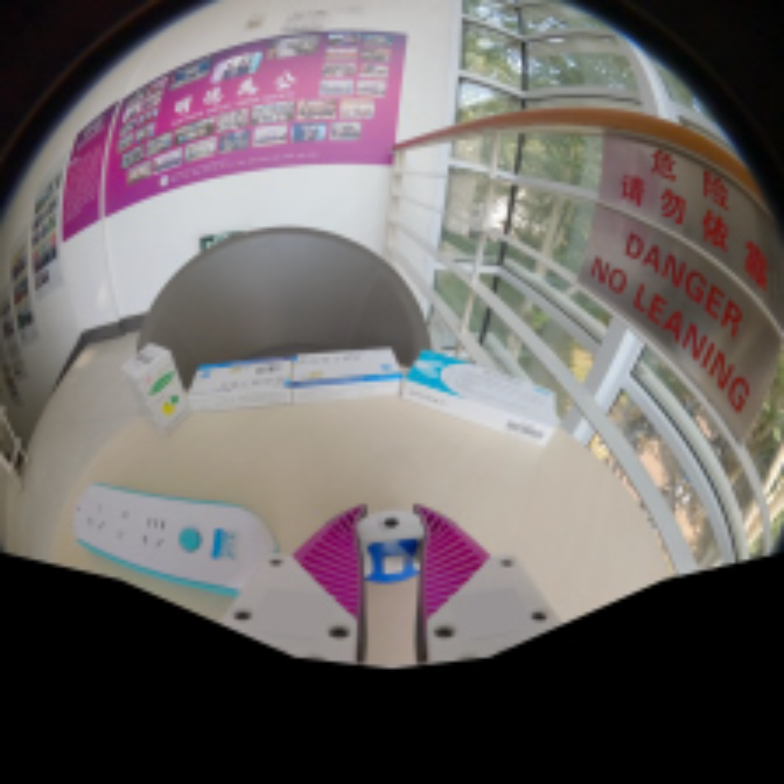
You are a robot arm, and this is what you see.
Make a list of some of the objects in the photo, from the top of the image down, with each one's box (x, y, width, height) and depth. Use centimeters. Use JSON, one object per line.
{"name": "gray chair", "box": [136, 228, 294, 157], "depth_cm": 83.2}
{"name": "small white green box", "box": [122, 343, 67, 87], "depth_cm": 20.7}
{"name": "white blue box", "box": [290, 346, 112, 56], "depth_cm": 30.4}
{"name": "white blue box", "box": [402, 350, 158, 94], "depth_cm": 27.8}
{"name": "white blue box", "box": [189, 357, 101, 53], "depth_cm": 28.1}

